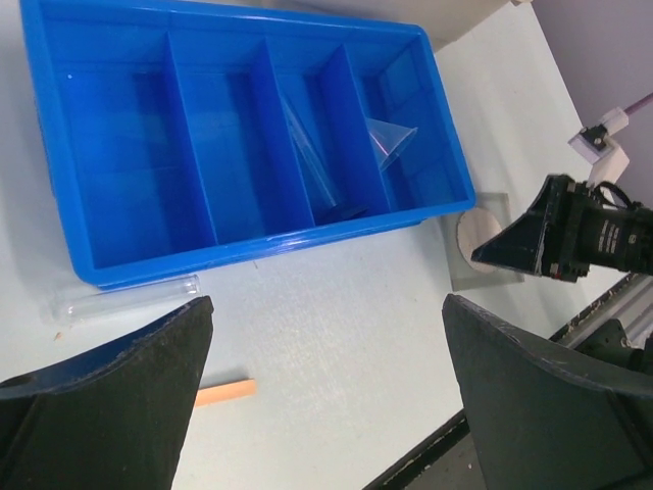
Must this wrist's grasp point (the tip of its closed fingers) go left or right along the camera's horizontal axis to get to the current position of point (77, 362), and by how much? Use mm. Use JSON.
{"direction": "left", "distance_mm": 53}

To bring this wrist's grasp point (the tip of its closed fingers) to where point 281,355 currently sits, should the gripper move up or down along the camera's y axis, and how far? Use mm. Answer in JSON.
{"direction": "down", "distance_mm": 81}

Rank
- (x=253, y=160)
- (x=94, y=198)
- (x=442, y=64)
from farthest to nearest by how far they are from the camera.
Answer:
(x=442, y=64) > (x=253, y=160) > (x=94, y=198)

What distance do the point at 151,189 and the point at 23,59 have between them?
0.460 feet

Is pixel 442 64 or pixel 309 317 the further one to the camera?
pixel 442 64

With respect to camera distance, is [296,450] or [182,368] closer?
[182,368]

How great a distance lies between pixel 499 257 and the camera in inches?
16.90

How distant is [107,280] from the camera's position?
242mm

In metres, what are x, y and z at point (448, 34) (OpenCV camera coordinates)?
(0.144, -0.261, 0.482)

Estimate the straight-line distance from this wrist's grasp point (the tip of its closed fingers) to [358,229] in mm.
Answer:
185

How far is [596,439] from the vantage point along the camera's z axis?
6.2cm

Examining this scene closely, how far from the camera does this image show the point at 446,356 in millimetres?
452

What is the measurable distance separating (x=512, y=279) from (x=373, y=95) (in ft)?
0.976

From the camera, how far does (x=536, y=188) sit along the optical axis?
0.586 m

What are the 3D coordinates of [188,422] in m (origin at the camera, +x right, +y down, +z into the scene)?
(-0.044, 0.054, 0.124)

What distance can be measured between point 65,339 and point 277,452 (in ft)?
0.638

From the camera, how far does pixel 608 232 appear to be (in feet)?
1.203

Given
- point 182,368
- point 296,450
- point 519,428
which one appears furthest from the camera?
point 296,450

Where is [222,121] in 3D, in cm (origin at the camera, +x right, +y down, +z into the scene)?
(-10.3, -12.1, 38.2)

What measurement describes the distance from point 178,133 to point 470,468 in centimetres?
45.5

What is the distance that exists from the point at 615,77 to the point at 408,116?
0.471m

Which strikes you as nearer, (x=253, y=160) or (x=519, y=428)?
(x=519, y=428)

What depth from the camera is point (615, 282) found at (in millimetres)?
636

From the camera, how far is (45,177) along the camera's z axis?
310 millimetres

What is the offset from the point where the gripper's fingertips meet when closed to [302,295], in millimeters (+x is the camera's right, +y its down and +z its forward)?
(-25, 28, 237)

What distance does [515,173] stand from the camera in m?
0.571

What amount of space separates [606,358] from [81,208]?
1.988ft
